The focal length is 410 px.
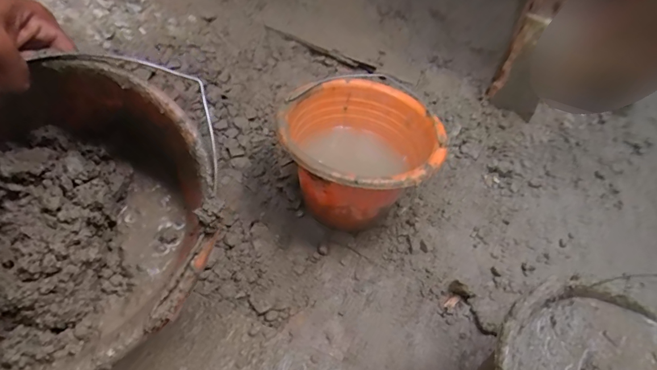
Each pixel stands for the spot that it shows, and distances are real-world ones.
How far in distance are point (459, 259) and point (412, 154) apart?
18.7 centimetres

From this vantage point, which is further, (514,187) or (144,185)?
(514,187)

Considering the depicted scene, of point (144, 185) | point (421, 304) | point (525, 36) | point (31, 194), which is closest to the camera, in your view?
point (31, 194)

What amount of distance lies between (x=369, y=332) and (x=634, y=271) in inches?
19.40

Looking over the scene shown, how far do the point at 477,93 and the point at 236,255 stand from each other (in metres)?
0.60

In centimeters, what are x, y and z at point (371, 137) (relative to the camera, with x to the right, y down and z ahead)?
(7.4, -8.2, 70.5)

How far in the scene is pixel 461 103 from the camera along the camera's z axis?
837 mm

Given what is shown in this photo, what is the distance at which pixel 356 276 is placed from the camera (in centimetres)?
61.8

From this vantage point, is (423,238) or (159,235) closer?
(159,235)

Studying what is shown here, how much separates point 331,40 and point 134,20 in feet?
1.32

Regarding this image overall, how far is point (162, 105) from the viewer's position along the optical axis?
33.1 cm

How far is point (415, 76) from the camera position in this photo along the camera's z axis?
88.4 cm

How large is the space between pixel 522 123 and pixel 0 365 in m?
0.89

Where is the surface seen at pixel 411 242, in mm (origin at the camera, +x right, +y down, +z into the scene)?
(136, 95, 670)

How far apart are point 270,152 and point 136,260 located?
0.42m

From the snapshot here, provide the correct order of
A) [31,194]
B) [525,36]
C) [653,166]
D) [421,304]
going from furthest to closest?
[653,166], [525,36], [421,304], [31,194]

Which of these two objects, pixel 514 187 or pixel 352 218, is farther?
pixel 514 187

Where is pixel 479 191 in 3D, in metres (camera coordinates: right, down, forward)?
(0.286, 0.012, 0.772)

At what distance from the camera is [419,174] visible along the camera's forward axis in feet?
1.75

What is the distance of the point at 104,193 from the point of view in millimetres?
357

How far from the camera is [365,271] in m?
0.62

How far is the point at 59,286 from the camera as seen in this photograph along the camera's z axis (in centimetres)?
31.1

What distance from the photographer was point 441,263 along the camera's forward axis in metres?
0.65
